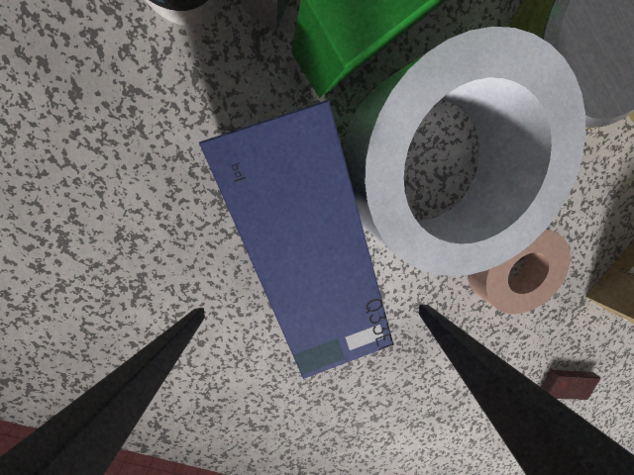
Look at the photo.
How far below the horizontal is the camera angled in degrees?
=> 70°
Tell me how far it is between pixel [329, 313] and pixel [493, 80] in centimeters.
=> 13.1 centimeters
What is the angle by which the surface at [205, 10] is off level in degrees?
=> 90°
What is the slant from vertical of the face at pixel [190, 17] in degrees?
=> 0°
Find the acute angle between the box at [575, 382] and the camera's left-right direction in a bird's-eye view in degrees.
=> 12°
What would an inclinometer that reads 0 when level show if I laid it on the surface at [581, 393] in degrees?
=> 0°
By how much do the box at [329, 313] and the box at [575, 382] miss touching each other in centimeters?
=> 21.2 centimeters
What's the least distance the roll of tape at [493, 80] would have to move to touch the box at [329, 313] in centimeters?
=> 0.6 centimeters
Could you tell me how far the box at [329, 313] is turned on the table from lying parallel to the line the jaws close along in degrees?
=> 73°
